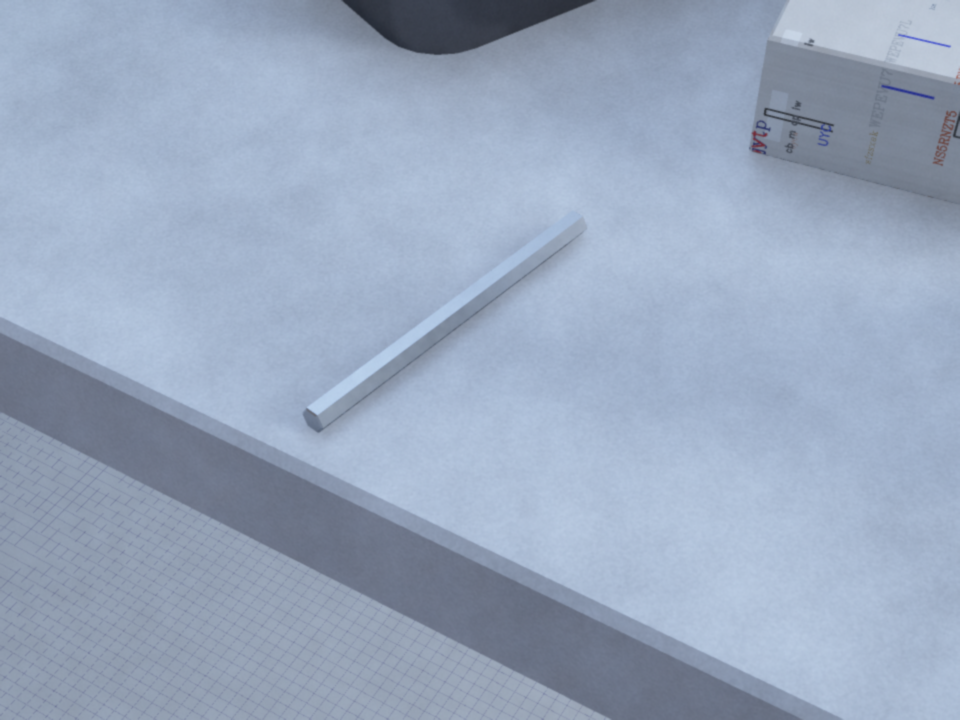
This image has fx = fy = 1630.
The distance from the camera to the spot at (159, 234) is 329 millimetres.
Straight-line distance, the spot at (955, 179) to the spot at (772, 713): 131 millimetres.
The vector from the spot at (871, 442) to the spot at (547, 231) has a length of 76 millimetres.
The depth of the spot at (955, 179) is 334 millimetres.
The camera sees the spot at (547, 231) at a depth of 324 millimetres.
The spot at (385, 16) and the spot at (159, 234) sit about 81 millimetres from each other.
